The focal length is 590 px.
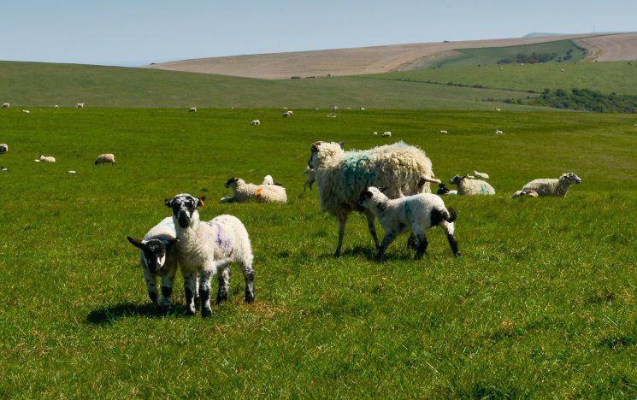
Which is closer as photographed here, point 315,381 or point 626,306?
point 315,381

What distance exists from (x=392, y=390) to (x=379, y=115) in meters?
72.8

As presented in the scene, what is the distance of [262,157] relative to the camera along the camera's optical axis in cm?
4469

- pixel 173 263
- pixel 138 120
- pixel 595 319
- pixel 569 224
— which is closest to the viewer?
pixel 595 319

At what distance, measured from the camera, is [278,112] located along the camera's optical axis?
248ft

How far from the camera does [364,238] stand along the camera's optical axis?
48.9ft

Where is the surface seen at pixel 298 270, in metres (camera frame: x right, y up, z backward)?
(-0.39, -1.38, -11.54)

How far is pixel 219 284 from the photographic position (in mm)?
9922

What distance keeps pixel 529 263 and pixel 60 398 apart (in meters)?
8.34

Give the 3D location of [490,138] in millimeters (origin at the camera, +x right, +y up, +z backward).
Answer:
(17011, 6051, -58219)

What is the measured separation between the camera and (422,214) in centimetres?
1189

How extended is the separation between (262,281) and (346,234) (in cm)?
494

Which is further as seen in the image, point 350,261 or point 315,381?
point 350,261

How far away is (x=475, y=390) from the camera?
228 inches

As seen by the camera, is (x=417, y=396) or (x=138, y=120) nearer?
(x=417, y=396)

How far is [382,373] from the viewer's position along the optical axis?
21.0 feet

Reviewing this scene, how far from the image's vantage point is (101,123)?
5838 cm

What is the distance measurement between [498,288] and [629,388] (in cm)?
392

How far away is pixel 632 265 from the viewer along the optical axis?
10523 mm

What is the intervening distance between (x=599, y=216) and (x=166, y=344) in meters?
12.8

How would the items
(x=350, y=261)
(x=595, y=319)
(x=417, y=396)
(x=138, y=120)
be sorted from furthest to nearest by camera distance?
1. (x=138, y=120)
2. (x=350, y=261)
3. (x=595, y=319)
4. (x=417, y=396)

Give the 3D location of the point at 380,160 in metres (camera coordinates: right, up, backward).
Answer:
(1.51, 0.97, -14.39)

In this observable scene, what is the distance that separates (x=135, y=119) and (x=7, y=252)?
50.3 meters
